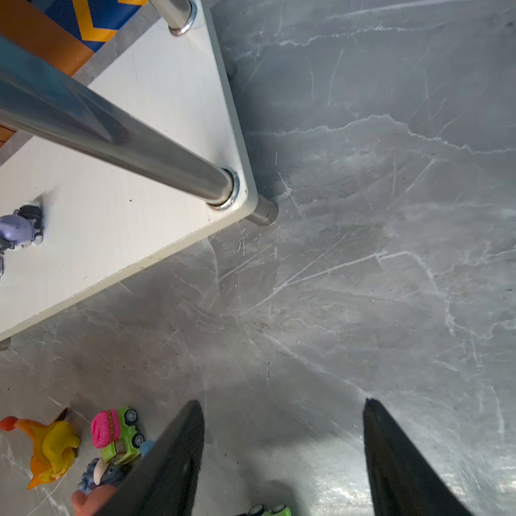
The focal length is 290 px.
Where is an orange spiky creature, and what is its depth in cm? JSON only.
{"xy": [55, 439], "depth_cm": 31.1}
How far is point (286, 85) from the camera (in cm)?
27.6
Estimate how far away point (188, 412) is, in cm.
8.5
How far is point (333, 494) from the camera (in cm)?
21.5
